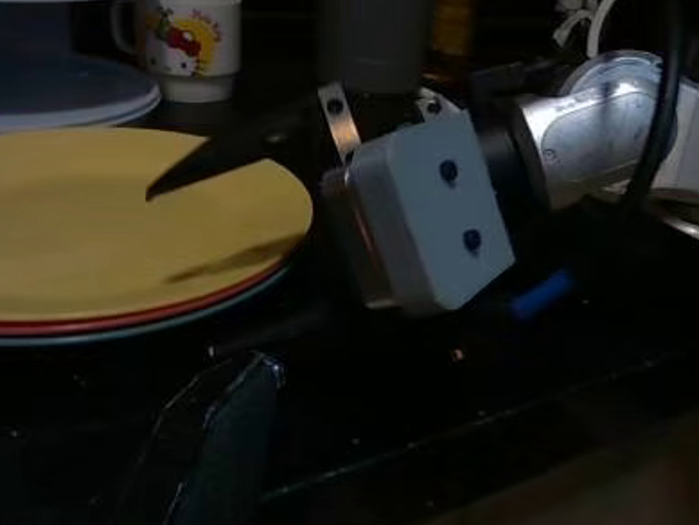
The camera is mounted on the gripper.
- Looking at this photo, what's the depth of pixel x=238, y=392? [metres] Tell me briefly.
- Pixel x=238, y=392 lies at roughly 0.096 metres from the camera.
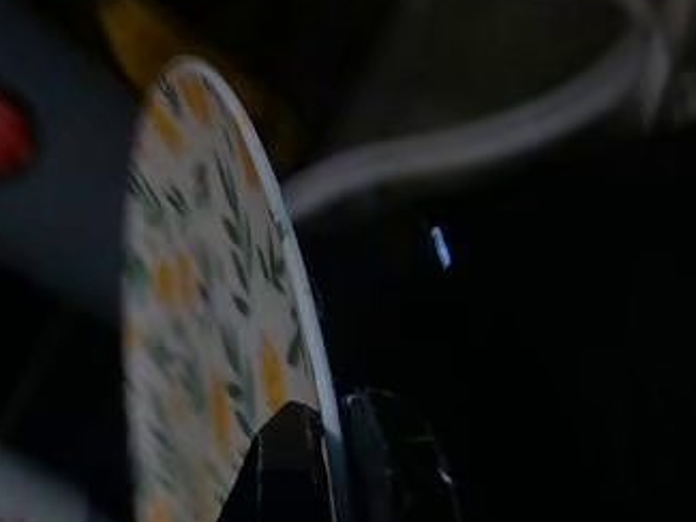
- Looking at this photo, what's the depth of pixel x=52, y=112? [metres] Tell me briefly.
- Pixel x=52, y=112 lies at roughly 0.413 metres from the camera.
